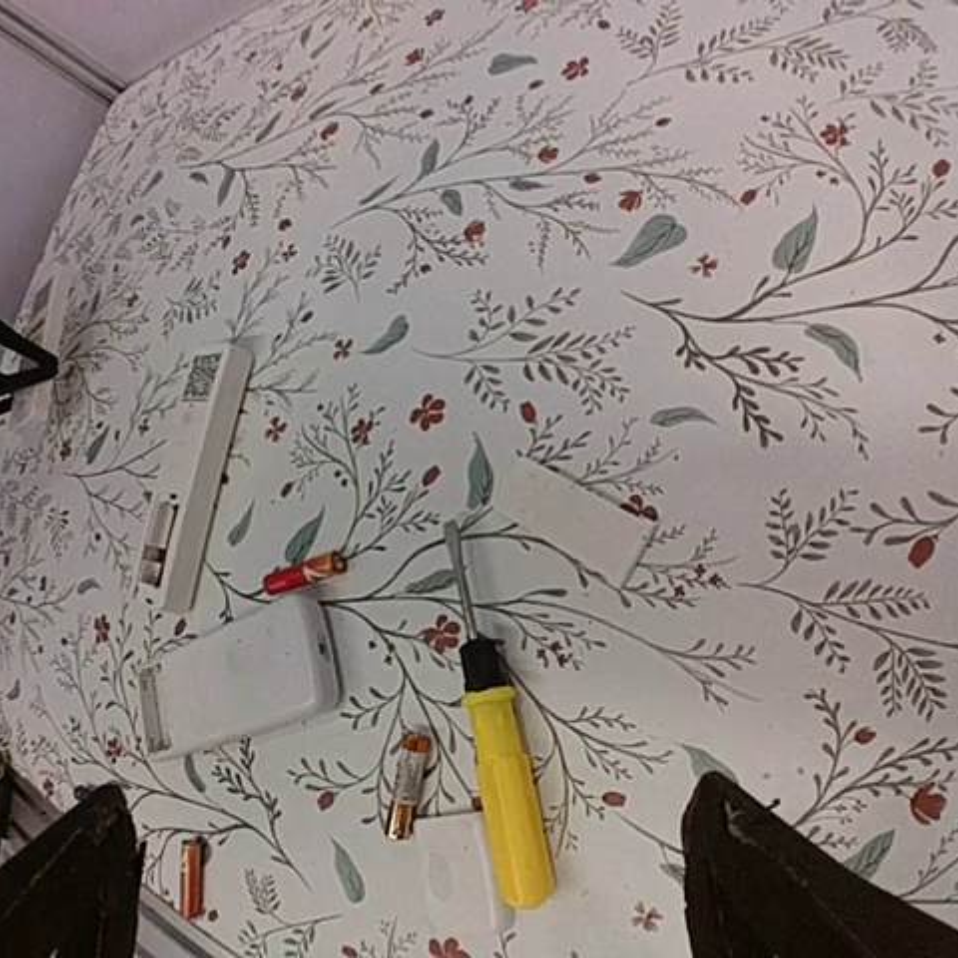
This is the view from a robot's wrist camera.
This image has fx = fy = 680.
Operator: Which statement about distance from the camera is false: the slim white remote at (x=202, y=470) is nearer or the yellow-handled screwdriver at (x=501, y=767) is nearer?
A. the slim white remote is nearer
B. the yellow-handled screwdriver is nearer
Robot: A. the slim white remote is nearer
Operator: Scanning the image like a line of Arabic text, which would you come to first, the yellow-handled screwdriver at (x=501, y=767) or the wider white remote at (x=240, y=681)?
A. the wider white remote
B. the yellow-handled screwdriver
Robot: B. the yellow-handled screwdriver
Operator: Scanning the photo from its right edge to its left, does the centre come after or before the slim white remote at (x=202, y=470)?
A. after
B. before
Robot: B. before
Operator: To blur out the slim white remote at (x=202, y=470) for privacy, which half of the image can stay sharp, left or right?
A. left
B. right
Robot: B. right
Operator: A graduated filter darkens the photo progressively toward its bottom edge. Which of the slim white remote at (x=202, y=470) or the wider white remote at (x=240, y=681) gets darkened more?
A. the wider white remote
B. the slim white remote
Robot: A. the wider white remote
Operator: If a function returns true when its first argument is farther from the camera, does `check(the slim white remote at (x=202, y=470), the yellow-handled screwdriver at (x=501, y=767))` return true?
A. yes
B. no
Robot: A. yes
